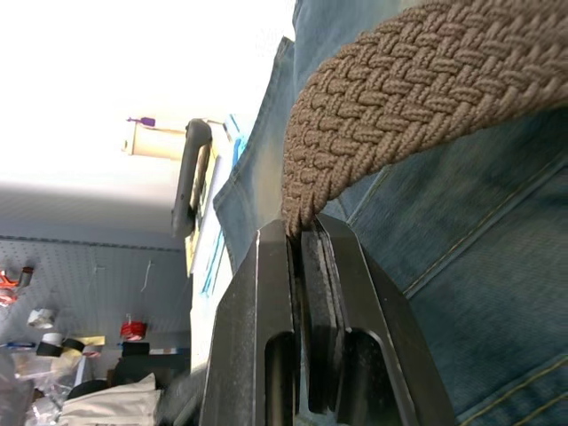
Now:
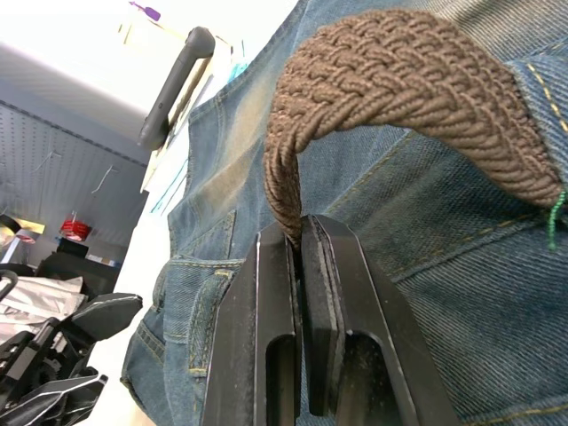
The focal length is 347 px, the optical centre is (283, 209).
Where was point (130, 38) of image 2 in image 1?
[135, 149]
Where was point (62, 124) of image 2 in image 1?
[98, 240]
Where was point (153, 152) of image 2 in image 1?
[187, 237]
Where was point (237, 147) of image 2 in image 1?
[265, 213]
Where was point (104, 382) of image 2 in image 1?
out of view
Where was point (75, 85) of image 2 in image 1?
[100, 202]
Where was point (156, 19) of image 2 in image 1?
[152, 124]
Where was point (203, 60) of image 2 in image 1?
[205, 146]
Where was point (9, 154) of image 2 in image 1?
[60, 282]
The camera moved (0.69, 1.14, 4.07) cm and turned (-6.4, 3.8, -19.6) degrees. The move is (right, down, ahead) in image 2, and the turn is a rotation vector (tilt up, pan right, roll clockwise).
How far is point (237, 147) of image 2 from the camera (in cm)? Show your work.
Match in image 1: (265, 213)
Lens distortion: small
With the camera's turn undone = (265, 213) rotated by (6.4, -3.8, 19.6) degrees = (248, 164)
Disparity in y = 164 - 147 = 17 px
Pixels from centre = 164 - 209 = -45 px
Depth = (focal length * move down - pixels from centre * move ahead) / disparity = (347 * 1.14 - (-45) * 4.07) / 17 = (395.58 - (-183.15)) / 17 = 578.73 / 17 = 34.0 cm
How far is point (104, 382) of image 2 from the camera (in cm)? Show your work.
Match in image 1: out of view, so can't triangulate
Depth by eye ~ 17.0 cm
